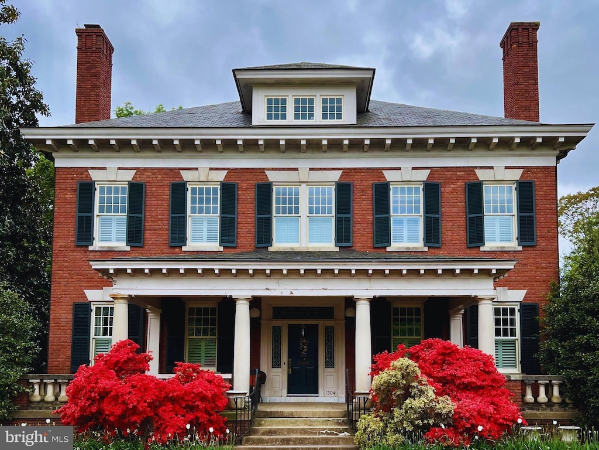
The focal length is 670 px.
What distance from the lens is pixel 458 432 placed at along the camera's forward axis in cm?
1333

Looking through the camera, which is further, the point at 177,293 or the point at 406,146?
the point at 406,146

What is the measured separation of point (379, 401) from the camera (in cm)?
1408

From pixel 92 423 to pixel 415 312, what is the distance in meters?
9.52

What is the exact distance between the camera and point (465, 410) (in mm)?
13328

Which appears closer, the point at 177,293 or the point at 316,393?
the point at 177,293

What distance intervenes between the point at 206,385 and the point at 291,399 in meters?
5.25

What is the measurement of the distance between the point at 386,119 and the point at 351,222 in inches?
147

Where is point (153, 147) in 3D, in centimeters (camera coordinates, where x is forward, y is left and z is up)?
(1950, 425, 224)

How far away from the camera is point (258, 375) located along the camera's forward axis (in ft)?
59.6

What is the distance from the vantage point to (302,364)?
19391 millimetres

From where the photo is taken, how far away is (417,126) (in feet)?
61.7

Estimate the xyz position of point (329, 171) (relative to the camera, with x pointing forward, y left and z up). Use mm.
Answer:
(19516, -861, 1560)

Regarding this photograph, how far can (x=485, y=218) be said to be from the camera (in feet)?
63.0

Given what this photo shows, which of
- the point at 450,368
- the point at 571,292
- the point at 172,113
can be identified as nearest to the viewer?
the point at 450,368

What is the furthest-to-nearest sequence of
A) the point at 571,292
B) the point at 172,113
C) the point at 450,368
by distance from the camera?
the point at 172,113, the point at 571,292, the point at 450,368

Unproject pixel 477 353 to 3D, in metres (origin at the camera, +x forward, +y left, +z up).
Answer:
(14.90, -3.96, -2.84)

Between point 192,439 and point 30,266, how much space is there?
523 inches

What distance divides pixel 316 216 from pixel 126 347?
686 cm

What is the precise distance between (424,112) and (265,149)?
5.78 m

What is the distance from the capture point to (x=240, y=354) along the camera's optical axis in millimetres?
15898

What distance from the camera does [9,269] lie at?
24.0 m

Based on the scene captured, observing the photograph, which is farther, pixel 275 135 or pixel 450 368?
pixel 275 135
